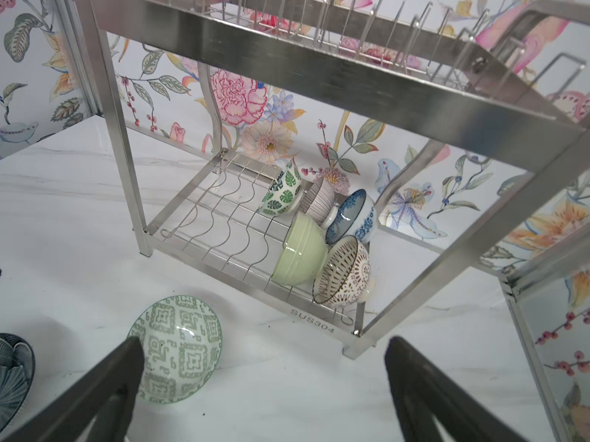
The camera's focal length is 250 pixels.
Operator: Okay, point (189, 120) versus point (513, 221): which one's closer to the camera?
Robot: point (513, 221)
Operator: Okay, point (410, 90) versus point (218, 144): which one's closer to the camera?
Robot: point (410, 90)
Operator: Okay, point (90, 203) versus point (412, 287): which one's closer to the camera?
Robot: point (412, 287)
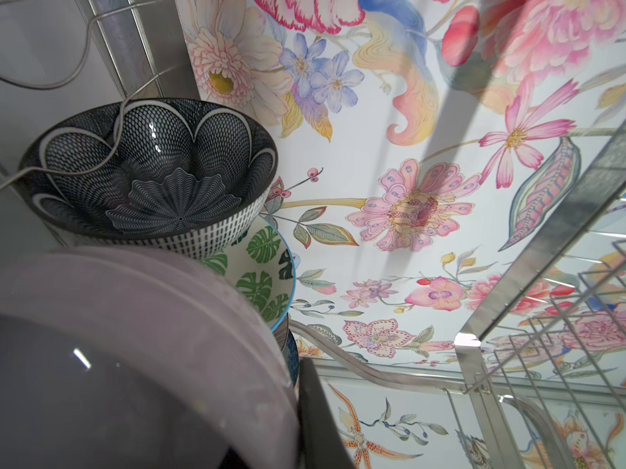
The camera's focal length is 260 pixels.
Operator: Okay, point (395, 148) versus point (527, 217): which one's closer to the camera?
Robot: point (395, 148)
Operator: Okay, point (281, 61) versus point (194, 123): which one's closer to the camera?
Robot: point (194, 123)
Operator: Okay, point (417, 297) versus point (218, 74): which one's closer to the camera?
Robot: point (218, 74)
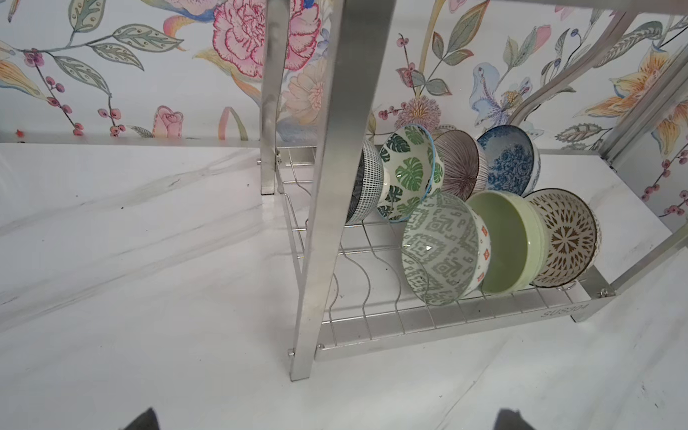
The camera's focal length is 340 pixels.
Operator: Okay, point (217, 184) versus point (226, 282): which one's closer to the camera?
Robot: point (226, 282)
Operator: Okay, point (79, 269) versus point (85, 418): which one's closer to the camera?
Robot: point (85, 418)
Operator: Okay, point (539, 42) versus point (345, 84): which one's closer to the camera?
Robot: point (345, 84)
